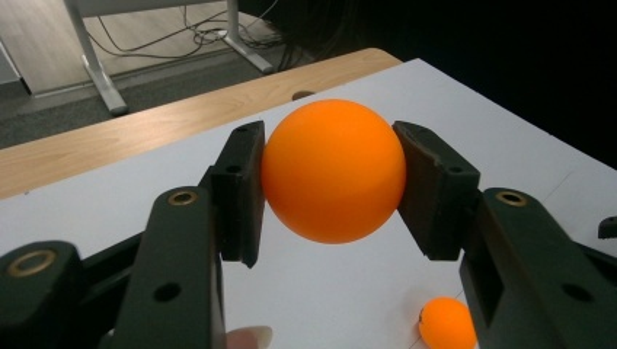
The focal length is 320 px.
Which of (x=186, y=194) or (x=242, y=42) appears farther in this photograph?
(x=242, y=42)

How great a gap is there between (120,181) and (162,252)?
0.293 meters

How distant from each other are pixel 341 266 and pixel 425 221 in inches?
7.80

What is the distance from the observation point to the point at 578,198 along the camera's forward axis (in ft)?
1.240

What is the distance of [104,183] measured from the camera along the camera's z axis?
11.93 inches

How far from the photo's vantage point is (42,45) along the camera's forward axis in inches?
66.05

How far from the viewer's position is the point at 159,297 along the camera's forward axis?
0.052 m

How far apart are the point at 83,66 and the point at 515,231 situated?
2022 millimetres

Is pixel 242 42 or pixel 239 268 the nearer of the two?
pixel 239 268

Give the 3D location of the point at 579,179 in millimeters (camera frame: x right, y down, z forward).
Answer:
(352, 7, 402)

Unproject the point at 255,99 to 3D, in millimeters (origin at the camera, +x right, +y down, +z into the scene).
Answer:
(-77, -112, 472)

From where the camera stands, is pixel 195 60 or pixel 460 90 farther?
pixel 195 60

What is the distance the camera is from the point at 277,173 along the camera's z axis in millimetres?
96

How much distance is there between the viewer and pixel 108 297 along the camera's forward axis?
0.215 feet

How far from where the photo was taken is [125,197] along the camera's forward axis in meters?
0.296

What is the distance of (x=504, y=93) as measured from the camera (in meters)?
1.098

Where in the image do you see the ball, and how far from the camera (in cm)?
(332, 170), 9.0 cm

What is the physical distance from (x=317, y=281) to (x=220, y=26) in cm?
224.4
